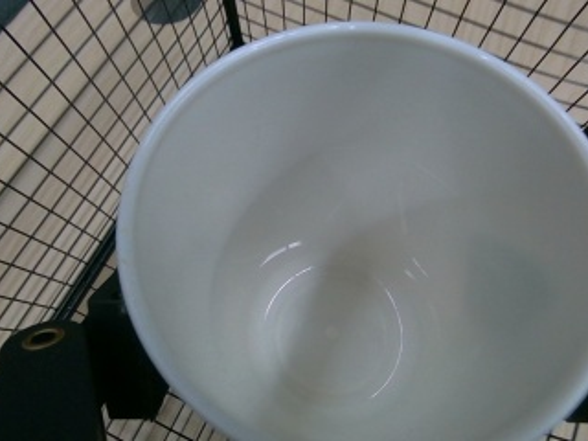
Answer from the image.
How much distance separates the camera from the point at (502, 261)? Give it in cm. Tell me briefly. The point at (502, 261) appears at a camera distance of 8.5 cm.
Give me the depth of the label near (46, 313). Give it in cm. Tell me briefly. I don't see the label anywhere in the frame.
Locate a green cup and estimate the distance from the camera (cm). I don't see the green cup anywhere in the frame.
